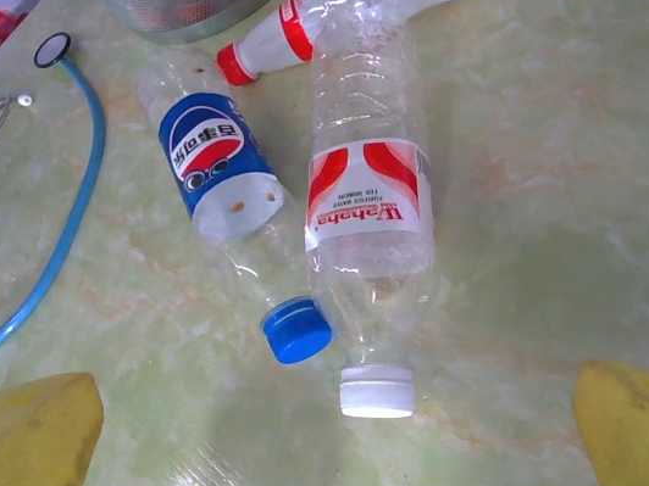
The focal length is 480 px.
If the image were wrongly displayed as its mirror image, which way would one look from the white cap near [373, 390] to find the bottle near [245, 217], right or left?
Right.

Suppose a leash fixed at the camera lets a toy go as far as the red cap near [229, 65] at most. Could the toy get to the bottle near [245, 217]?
Yes.

